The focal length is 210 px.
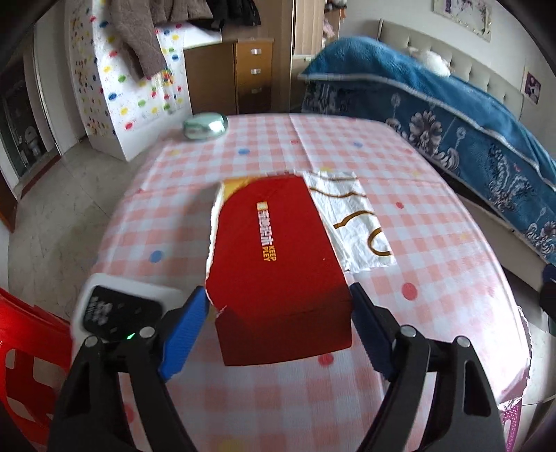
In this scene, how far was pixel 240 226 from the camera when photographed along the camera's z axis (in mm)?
145

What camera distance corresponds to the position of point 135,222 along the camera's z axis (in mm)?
172

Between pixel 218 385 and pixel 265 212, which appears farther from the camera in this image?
pixel 265 212

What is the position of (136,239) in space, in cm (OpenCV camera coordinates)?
(-12.5, 0.4, 16.0)

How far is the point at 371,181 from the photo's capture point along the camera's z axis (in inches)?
8.60

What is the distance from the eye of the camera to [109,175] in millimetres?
972

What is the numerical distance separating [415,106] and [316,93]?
0.262 meters

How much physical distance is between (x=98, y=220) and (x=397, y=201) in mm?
1114

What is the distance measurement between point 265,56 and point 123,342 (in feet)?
5.077

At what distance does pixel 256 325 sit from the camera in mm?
103

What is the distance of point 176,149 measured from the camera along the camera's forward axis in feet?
0.850

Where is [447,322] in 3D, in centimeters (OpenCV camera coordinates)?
(13.1, 6.7, 11.6)

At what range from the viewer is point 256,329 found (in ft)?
0.335

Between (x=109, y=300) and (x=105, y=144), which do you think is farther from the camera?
(x=105, y=144)

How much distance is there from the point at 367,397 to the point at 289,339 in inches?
2.50

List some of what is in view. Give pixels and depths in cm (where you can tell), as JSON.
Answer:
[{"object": "pink checked table", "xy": [434, 278], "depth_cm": 14.1}, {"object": "flattened red box", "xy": [278, 250], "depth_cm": 13.2}, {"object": "red stool", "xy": [24, 355]}, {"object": "white foil wrapper", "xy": [351, 223], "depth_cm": 17.2}, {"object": "green oval case", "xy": [205, 127], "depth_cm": 26.0}]

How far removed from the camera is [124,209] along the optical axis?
18.5 cm

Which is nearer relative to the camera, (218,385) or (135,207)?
(218,385)
